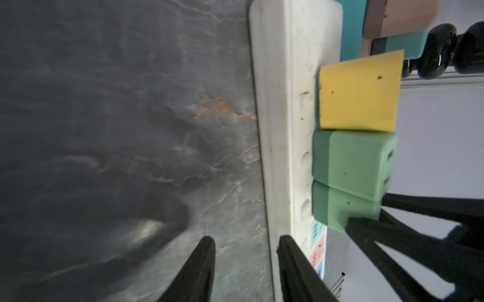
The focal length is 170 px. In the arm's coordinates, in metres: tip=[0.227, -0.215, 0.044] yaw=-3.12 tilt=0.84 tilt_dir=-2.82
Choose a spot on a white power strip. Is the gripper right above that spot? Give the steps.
White power strip: at (295, 27)
Spot straight below the gripper: (213, 221)
Offset right in the image ≈ 0.038 m
Offset up in the image ≈ 0.110 m
Image right, in the arm's axes = (cos(yaw), sin(yaw)) = (cos(-3.12), sin(-3.12)) = (-1.000, -0.022)
Image up, in the arm's axes = (-sin(yaw), cos(yaw)) = (0.022, -1.000)
Move = offset right × image right + offset up × image up = 0.038 × (-1.000, -0.022) + 0.110 × (0.022, -1.000) = (-0.036, -0.111) m
Goal = tip + move = (0.227, -0.215) + (-0.036, -0.111) = (0.191, -0.326) m
Length of the move = √((-0.036)² + (-0.111)²) = 0.117 m
Lined up (within 0.02 m)? 0.117 ≥ 0.02, so no
